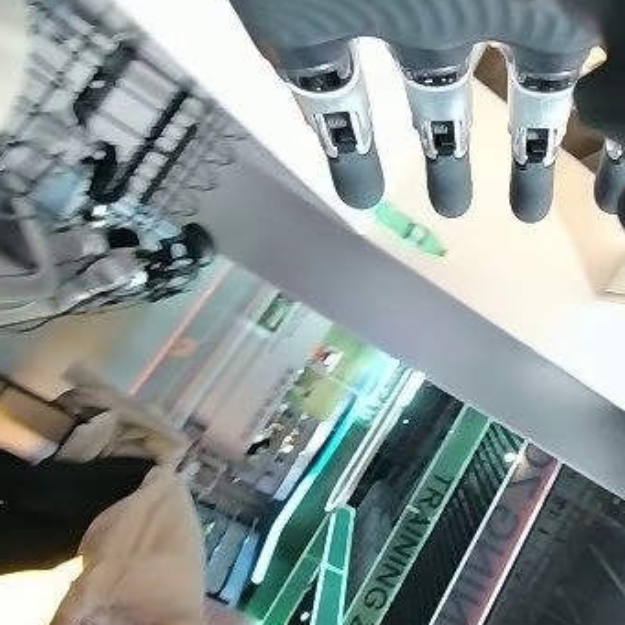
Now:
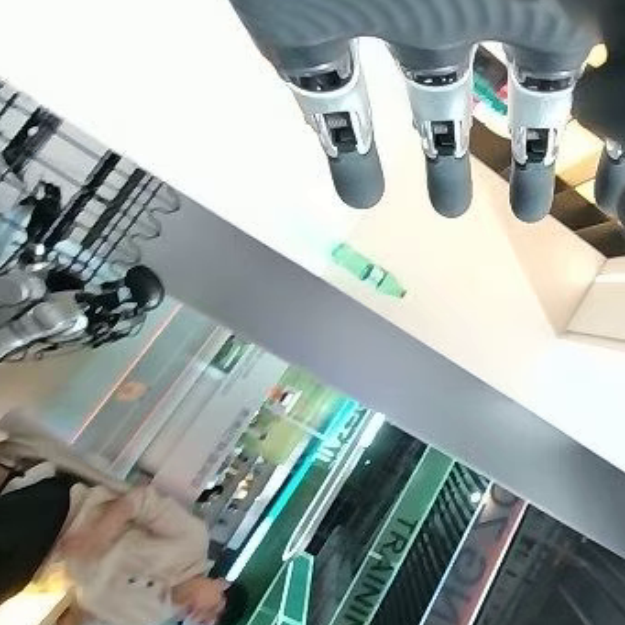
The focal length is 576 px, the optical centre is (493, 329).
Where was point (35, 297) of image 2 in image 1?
[97, 253]
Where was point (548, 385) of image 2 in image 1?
[585, 346]
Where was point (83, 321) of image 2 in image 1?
[142, 276]
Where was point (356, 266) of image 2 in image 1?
[398, 225]
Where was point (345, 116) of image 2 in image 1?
on the gripper
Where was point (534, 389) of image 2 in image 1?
[570, 349]
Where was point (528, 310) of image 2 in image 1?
[566, 271]
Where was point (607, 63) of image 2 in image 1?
on the gripper
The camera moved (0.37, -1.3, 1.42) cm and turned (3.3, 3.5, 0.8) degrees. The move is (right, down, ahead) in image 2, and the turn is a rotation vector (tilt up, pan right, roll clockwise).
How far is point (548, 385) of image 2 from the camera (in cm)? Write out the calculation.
In image 1: (585, 346)
Lens distortion: small
Corrected for the turn = (585, 346) rotated by (-3.3, -3.5, -0.8) degrees = (550, 378)
Shift in y = 378 − 385 = -7 px, too small to triangulate
Depth ≈ 119.7 cm
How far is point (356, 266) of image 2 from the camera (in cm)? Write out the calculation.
In image 1: (398, 225)
Lens distortion: small
Corrected for the turn = (398, 225) rotated by (-3.3, -3.5, -0.8) degrees = (361, 259)
Shift in y = 259 − 266 = -7 px, too small to triangulate
Depth ≈ 96.0 cm
